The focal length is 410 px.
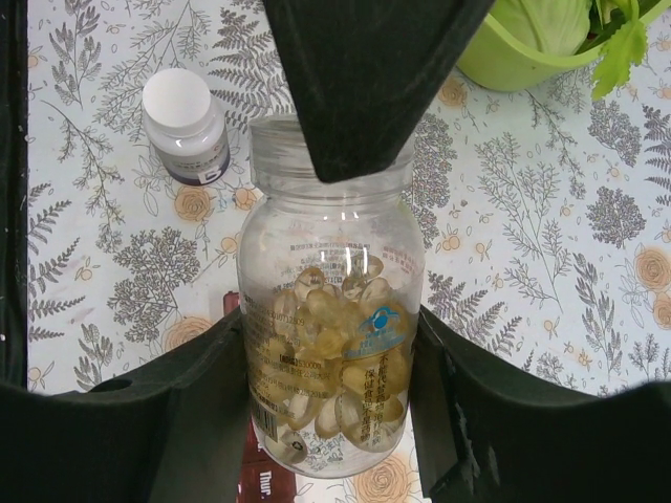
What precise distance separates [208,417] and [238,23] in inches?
14.12

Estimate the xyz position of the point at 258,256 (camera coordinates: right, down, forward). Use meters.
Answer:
(-0.018, 0.000, 0.096)

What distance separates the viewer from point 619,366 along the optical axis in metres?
0.355

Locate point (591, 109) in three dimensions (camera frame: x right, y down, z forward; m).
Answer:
(0.253, -0.145, 0.403)

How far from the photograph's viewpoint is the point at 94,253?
0.296 m

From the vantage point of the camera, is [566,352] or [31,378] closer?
[31,378]

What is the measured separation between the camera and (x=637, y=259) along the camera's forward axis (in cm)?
37.9

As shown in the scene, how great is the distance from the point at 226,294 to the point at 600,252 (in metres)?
0.331

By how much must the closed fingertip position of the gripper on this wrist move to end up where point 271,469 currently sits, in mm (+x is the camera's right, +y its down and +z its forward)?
(-41, 121, 119)

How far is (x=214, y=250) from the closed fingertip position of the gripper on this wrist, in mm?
188

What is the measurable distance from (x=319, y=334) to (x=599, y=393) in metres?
0.354

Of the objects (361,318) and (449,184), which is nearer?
(361,318)

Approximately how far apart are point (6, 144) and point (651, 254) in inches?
21.74

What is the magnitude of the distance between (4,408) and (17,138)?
0.351m

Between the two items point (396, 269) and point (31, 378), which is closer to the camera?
point (396, 269)

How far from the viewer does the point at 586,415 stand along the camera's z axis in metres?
0.043

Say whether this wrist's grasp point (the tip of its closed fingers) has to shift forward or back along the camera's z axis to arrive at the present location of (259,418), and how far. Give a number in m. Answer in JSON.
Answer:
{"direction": "back", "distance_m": 0.032}

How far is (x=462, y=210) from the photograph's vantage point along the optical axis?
1.167ft

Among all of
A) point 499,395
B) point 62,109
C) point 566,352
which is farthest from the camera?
point 566,352

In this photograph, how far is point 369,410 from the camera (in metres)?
0.106

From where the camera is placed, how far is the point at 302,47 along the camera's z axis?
58 mm

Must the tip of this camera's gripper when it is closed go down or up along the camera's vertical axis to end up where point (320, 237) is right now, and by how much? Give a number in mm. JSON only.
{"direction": "up", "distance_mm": 23}

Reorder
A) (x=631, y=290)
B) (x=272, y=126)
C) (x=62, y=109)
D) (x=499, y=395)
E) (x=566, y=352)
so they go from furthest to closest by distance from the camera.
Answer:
(x=631, y=290) > (x=566, y=352) > (x=62, y=109) > (x=272, y=126) > (x=499, y=395)

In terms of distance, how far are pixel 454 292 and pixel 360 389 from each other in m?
0.255

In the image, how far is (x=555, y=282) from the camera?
35.9cm

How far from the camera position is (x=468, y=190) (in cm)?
36.1

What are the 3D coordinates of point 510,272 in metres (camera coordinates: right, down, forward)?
(0.150, 0.015, 0.353)
